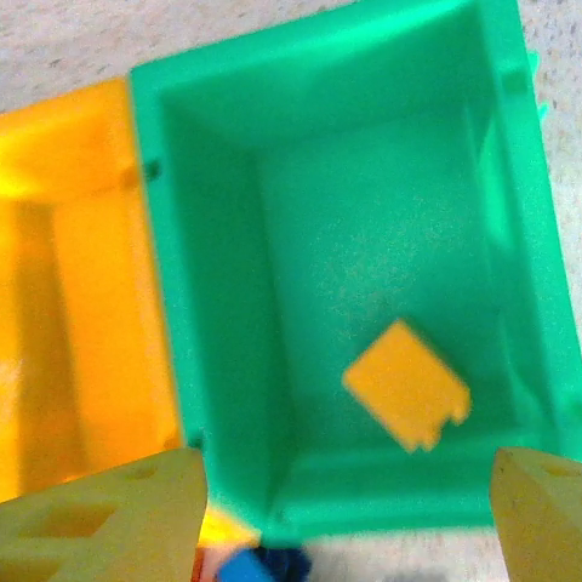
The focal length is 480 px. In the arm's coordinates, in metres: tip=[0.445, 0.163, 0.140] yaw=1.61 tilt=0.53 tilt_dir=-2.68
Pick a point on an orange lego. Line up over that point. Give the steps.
Orange lego: pixel (399, 378)
Going straight down, the gripper lands at: (402, 392)
Error right in the picture ≈ -0.001 m
Error up in the picture ≈ 0.005 m
Picture right, in the arm's axes = (cos(yaw), sin(yaw)) = (cos(1.61), sin(1.61)) = (-0.039, 0.999)
Picture up, in the arm's axes = (-sin(yaw), cos(yaw)) = (-0.999, -0.039)
Move = error right × picture right + error up × picture up = -0.001 × (-0.039, 0.999) + 0.005 × (-0.999, -0.039) = (-0.005, -0.001) m
Goal = tip + move = (0.445, 0.163) + (-0.005, -0.001) = (0.440, 0.162) m
Distance to move = √((-0.005)² + (-0.001)²) = 0.005 m
Lined up before the move (within 0.02 m)? 0.005 < 0.02, so yes
